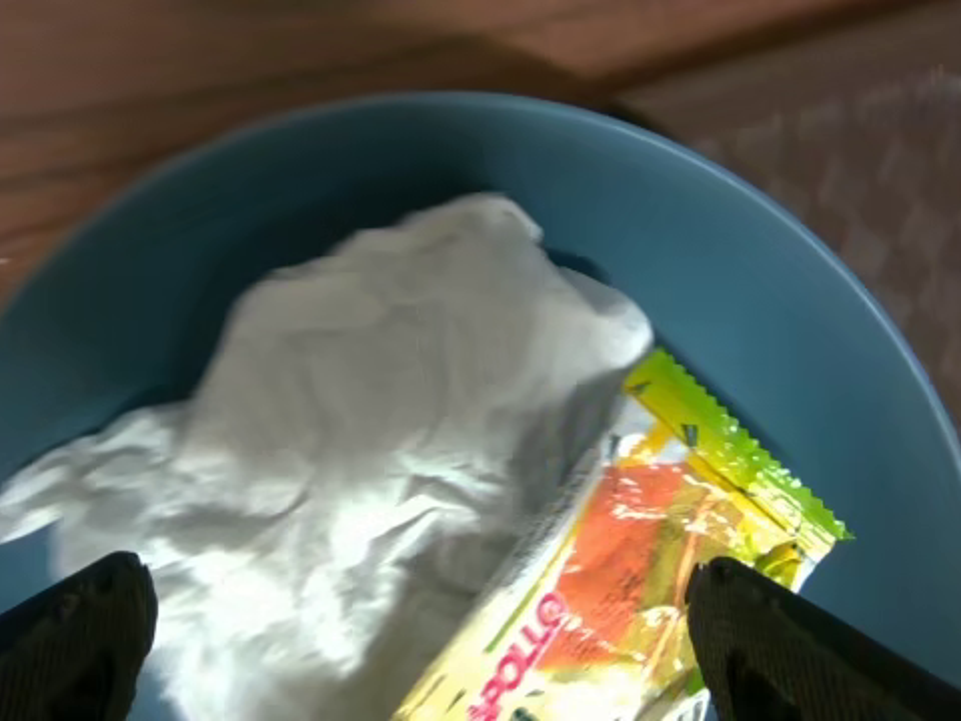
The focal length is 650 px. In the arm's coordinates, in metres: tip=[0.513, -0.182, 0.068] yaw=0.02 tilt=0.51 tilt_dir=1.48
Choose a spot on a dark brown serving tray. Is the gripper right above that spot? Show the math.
Dark brown serving tray: at (837, 117)
Spot straight below the gripper: (404, 533)
Gap right in the picture ≈ 0.117 m
Gap up in the picture ≈ 0.106 m
Picture right, in the arm's axes = (cos(yaw), sin(yaw)) = (cos(0.02), sin(0.02)) = (1.000, 0.020)
Picture up, in the arm's axes = (-sin(yaw), cos(yaw)) = (-0.020, 1.000)
Move = gap right · picture right + gap up · picture up = 0.117 · (1.000, 0.020) + 0.106 · (-0.020, 1.000) = (0.115, 0.108) m
New position = tip + move = (0.513, -0.182) + (0.115, 0.108) = (0.628, -0.074) m
Distance to move = √(0.115² + 0.108²) = 0.158 m
Lined up (within 0.02 m)? 0.158 ≥ 0.02, so no
